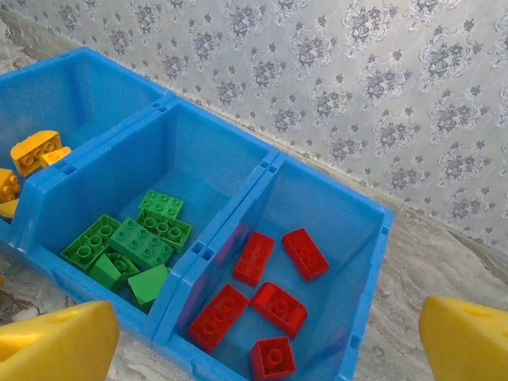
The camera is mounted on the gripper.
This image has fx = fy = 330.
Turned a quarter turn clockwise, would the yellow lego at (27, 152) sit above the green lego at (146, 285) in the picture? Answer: yes
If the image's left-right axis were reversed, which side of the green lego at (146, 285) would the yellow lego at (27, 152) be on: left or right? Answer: right
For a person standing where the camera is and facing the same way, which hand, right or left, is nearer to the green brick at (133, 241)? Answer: left
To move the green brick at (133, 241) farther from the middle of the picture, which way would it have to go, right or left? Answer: left
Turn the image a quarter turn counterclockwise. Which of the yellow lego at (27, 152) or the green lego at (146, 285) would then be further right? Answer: the green lego
